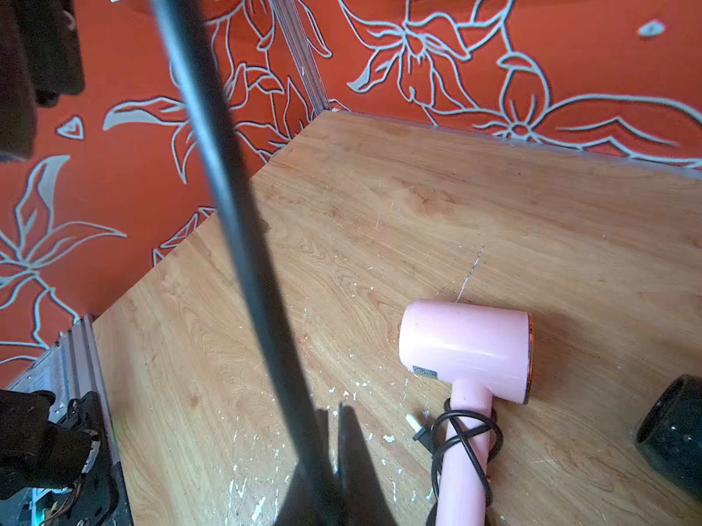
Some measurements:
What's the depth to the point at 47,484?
It's 13.7 inches away.

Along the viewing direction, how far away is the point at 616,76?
It's about 14.9 inches away.

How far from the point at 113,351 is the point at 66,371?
It comes to 4.3 inches.

